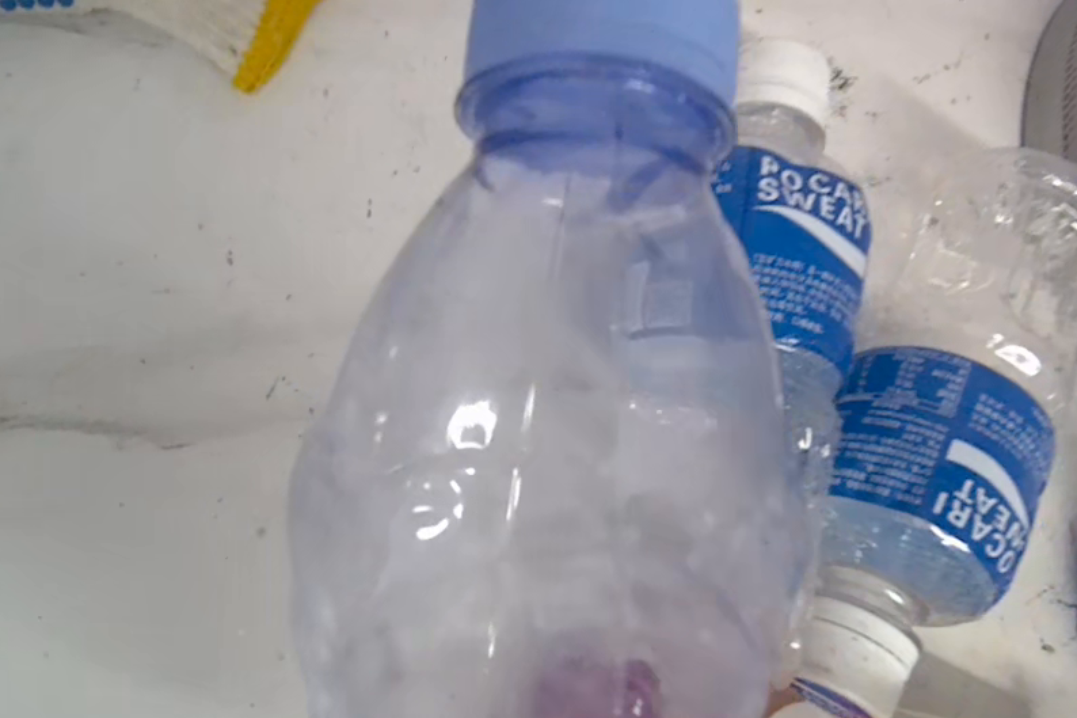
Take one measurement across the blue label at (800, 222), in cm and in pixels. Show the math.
Actual span ≈ 5.0 cm
Edges: (771, 152), (853, 348)
Span in pixels = √((853 - 771)² + (348 - 152)²) = 212 px
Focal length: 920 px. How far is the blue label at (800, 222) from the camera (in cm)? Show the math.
Depth = focal length · actual span / span in pixels = 920 · 5.0 / 212 = 21.7 cm
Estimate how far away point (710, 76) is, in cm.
9.6
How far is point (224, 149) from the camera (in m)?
0.238
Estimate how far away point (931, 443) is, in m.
0.236
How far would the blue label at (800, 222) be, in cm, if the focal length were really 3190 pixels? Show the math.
Depth = focal length · actual span / span in pixels = 3190 · 5.0 / 212 = 75.2 cm
